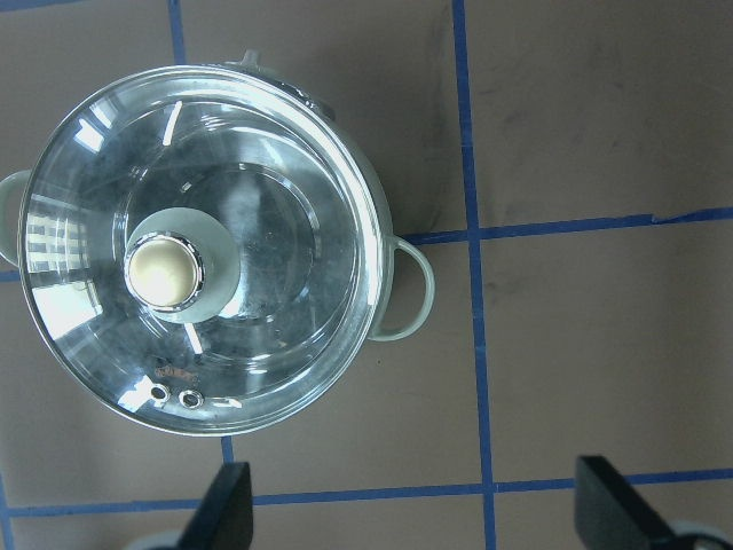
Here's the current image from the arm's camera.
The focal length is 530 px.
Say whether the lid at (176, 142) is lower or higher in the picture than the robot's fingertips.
Higher.
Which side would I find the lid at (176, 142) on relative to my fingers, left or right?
Left.
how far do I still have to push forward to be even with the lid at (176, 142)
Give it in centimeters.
22.2 cm.
